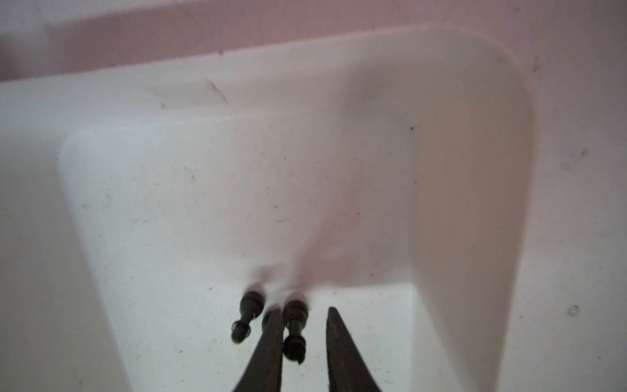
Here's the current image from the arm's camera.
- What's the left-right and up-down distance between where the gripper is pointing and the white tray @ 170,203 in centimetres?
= 6.1 left, then 3.7 up
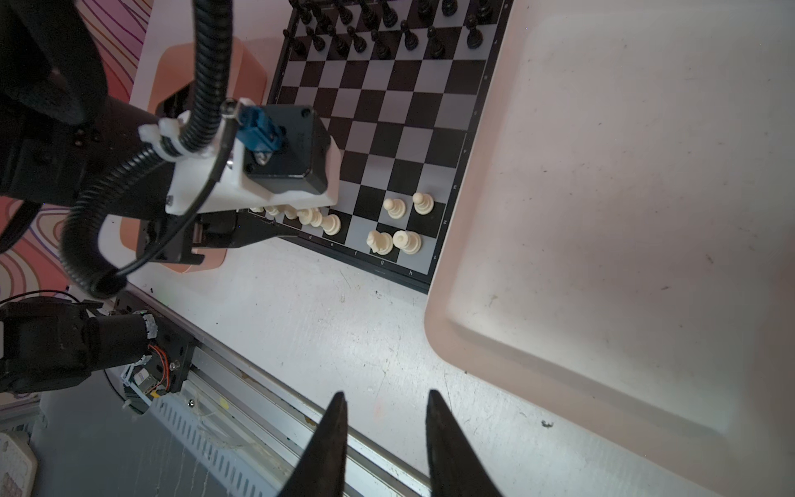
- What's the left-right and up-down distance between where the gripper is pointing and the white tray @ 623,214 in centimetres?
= 16.4 right, then 2.1 up
